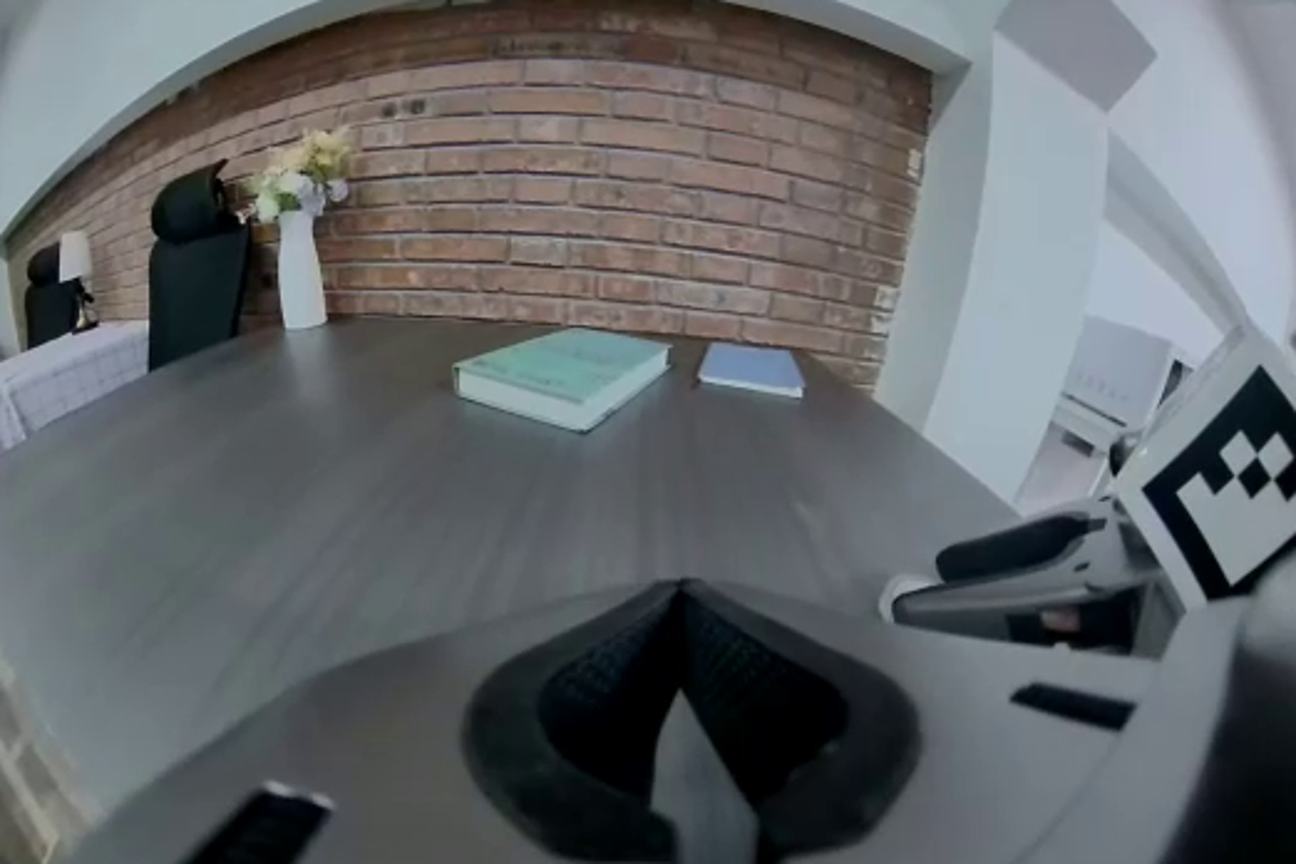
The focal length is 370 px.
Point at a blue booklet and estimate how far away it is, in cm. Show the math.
Location: (751, 366)
Endpoints: (700, 361), (803, 376)
Apparent span = √((803 − 700)² + (376 − 361)²) = 104 px
True span ≈ 16.0 cm
Distance = focal length × true span ÷ apparent span = 370 × 16.0 ÷ 104 = 56.9 cm
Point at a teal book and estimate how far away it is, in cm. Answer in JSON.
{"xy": [564, 371], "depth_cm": 39.0}
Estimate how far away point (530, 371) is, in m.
0.380
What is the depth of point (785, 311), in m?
0.756
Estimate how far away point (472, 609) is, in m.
0.156
